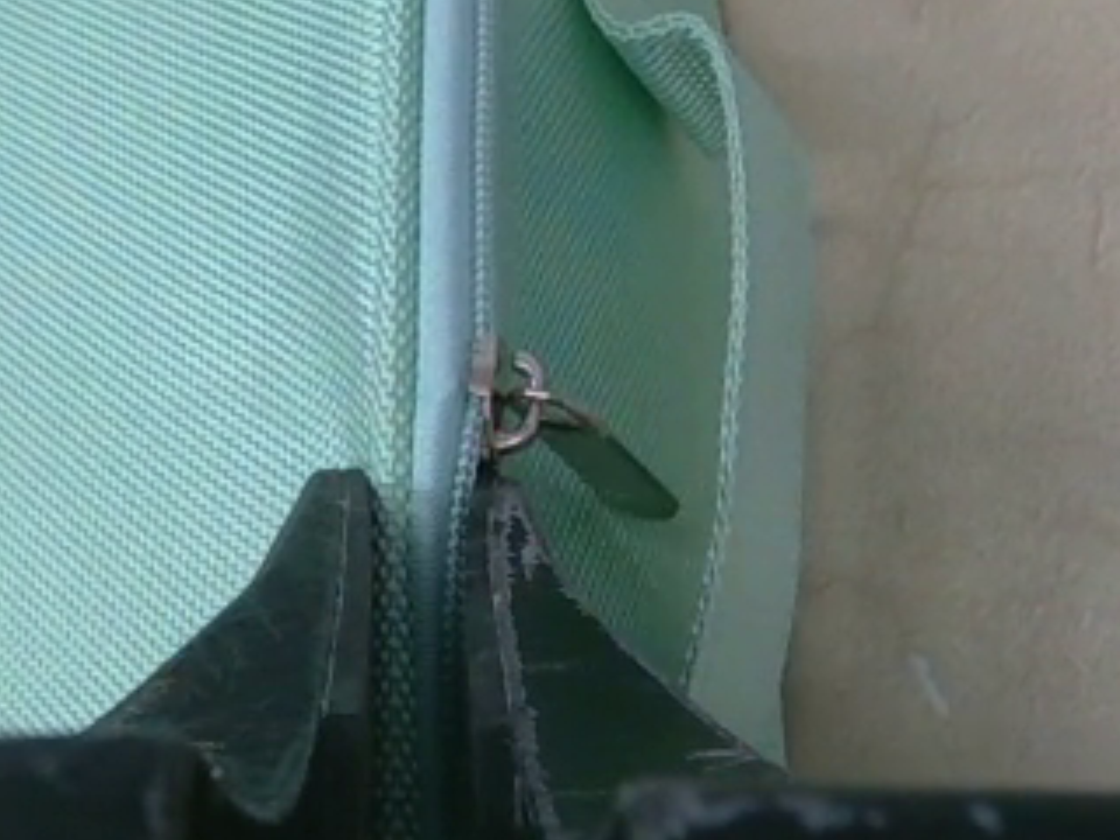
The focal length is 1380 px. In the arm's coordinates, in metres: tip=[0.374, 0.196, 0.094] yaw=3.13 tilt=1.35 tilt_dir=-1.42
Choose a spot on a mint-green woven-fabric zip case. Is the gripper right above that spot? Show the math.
Mint-green woven-fabric zip case: pixel (78, 180)
Going straight down, the gripper lands at: (424, 509)
Offset right in the image ≈ -0.043 m
Offset up in the image ≈ 0.048 m
Image right, in the arm's axes = (cos(yaw), sin(yaw)) = (cos(3.13), sin(3.13)) = (-1.000, 0.012)
Image up, in the arm's axes = (-sin(yaw), cos(yaw)) = (-0.012, -1.000)
Move = offset right × image right + offset up × image up = -0.043 × (-1.000, 0.012) + 0.048 × (-0.012, -1.000) = (0.042, -0.049) m
Target = tip + move = (0.374, 0.196) + (0.042, -0.049) = (0.416, 0.147) m
Length of the move = √(0.042² + (-0.049)²) = 0.065 m
Lined up (within 0.02 m)? 0.065 ≥ 0.02, so no
